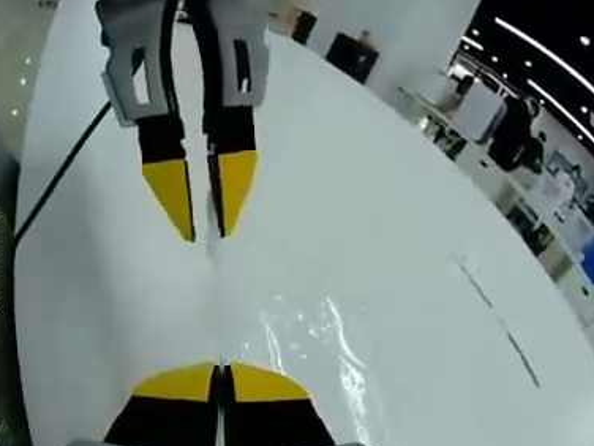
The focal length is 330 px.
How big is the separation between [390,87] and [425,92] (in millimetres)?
295

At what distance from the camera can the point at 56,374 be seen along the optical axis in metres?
0.145

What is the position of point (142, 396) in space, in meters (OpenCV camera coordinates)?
(-0.039, 0.049, 0.076)

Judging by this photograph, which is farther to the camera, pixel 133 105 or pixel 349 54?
pixel 349 54

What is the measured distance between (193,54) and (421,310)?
686 millimetres

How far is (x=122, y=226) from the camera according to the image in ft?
0.820

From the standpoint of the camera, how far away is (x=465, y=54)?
13.982 feet

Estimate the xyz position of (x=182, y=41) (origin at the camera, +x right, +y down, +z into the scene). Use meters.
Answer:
(-0.270, -0.459, 0.721)

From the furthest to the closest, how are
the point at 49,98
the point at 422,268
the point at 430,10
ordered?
the point at 430,10, the point at 422,268, the point at 49,98

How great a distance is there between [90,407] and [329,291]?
23.2cm

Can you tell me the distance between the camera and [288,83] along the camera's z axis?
2.675ft

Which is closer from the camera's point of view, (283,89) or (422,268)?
(422,268)

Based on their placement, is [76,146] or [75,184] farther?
[76,146]

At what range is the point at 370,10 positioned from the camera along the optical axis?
7.543 ft

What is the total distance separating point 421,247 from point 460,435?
289mm

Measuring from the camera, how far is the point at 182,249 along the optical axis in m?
0.269

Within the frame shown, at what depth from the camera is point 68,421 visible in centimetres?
13.1

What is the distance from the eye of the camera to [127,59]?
0.440ft

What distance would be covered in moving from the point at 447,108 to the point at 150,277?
8.720ft

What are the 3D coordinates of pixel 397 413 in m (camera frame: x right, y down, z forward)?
(0.097, 0.165, 0.253)

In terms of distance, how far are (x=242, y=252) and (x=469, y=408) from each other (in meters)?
0.310

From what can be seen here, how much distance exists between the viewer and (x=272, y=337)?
251 millimetres

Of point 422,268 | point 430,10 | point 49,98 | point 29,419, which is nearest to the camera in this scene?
point 29,419
